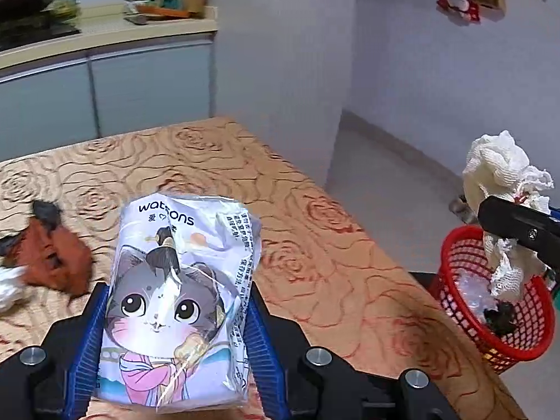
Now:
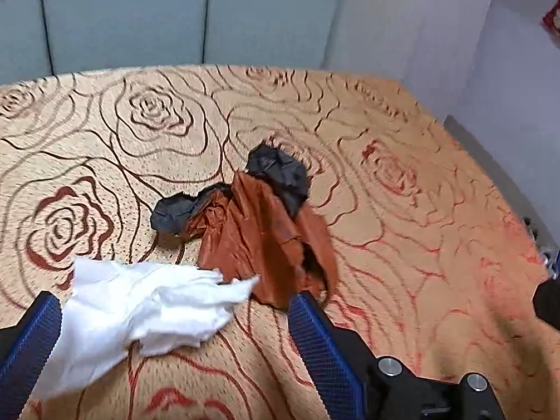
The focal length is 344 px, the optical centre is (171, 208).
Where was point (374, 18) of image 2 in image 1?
[241, 60]
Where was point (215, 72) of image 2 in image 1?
[62, 151]
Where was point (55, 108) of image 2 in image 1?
out of view
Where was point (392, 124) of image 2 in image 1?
[201, 157]
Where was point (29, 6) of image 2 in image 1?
out of view
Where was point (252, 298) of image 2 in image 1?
[47, 288]
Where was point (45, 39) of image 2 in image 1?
out of view
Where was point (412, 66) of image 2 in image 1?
[279, 93]
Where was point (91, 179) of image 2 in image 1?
out of view
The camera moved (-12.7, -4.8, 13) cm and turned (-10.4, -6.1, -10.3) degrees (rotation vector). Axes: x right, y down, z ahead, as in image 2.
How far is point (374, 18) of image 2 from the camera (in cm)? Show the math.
Match in image 1: (241, 60)
Lens distortion: too large to triangulate
Estimated depth ≈ 62.6 cm
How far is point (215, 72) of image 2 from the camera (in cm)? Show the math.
Match in image 1: (62, 151)
Lens distortion: too large to triangulate
Estimated depth ≈ 33.8 cm
